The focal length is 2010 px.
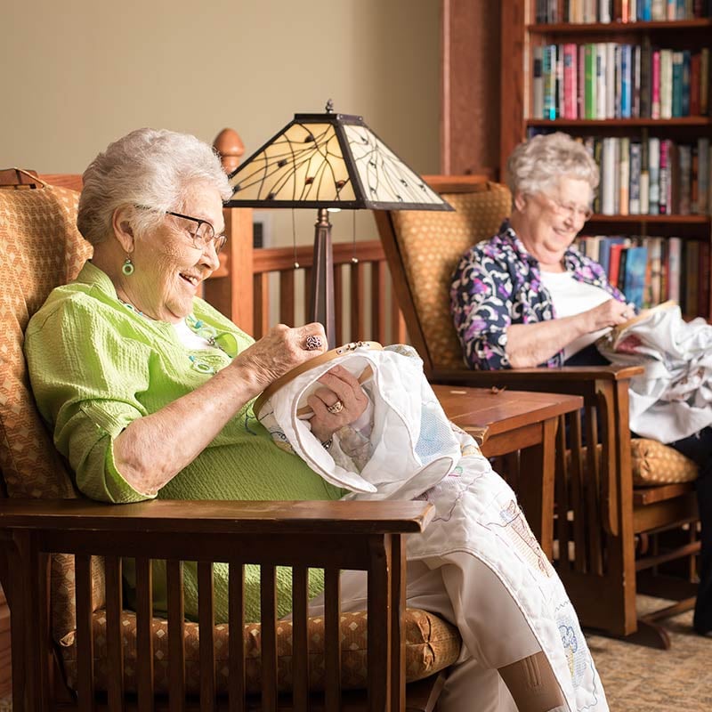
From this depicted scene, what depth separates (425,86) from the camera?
341 inches

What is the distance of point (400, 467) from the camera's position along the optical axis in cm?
296

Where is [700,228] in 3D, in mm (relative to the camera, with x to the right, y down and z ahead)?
(1274, -472, 7410)

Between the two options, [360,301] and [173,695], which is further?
[360,301]

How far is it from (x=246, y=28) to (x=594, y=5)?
1.79 metres

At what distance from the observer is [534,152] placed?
5.52m

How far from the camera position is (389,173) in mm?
4010

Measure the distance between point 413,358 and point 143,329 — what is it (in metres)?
0.42

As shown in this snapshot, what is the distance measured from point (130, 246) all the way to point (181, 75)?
519 centimetres

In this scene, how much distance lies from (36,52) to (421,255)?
3.18m

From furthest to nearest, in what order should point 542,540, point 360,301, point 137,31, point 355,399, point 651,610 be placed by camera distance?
point 137,31 → point 360,301 → point 651,610 → point 542,540 → point 355,399

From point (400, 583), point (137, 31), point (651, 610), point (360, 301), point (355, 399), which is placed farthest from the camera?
point (137, 31)

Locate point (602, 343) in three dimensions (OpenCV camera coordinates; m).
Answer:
(0.64, -0.03, 5.25)

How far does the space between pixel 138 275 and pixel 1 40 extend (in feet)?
16.5

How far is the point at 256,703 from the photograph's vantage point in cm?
274

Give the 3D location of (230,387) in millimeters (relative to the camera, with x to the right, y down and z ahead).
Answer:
(-176, 44, 2809)

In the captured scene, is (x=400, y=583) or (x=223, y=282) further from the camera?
(x=223, y=282)

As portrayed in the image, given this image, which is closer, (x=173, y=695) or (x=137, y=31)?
(x=173, y=695)

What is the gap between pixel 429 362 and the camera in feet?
17.4

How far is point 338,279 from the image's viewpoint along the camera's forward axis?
20.1 ft

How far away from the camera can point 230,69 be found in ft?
27.3

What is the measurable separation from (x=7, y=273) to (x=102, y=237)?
0.20 metres

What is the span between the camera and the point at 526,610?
110 inches
